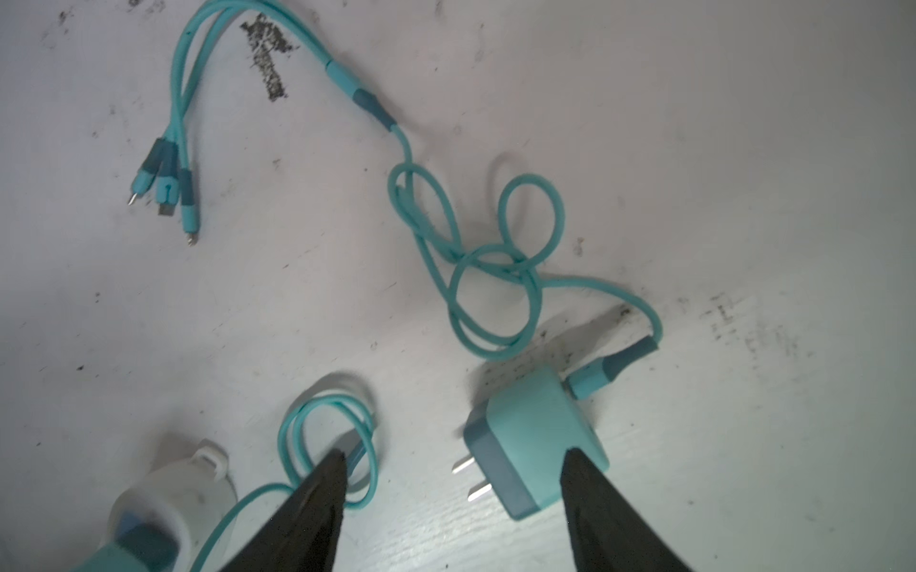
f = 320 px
Q: How far is the plug @ (523, 430) from where the fingertips are?
A: 0.092 meters B: 0.030 meters C: 0.044 meters D: 0.064 meters
A: C: 0.044 meters
